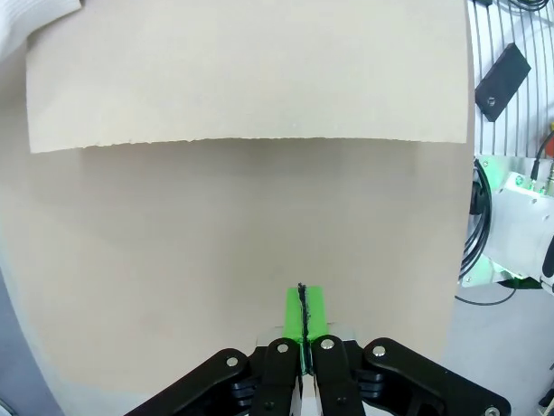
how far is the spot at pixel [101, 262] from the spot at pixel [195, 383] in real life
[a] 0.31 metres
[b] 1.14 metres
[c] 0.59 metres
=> [a] 0.31 metres
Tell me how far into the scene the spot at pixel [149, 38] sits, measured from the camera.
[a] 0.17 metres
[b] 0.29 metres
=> [a] 0.17 metres
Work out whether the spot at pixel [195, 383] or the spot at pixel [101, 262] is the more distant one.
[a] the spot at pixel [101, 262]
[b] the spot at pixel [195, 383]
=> [a] the spot at pixel [101, 262]
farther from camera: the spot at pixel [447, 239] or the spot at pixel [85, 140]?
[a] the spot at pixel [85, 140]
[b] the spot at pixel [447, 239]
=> [b] the spot at pixel [447, 239]
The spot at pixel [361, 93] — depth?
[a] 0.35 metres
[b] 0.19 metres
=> [b] 0.19 metres
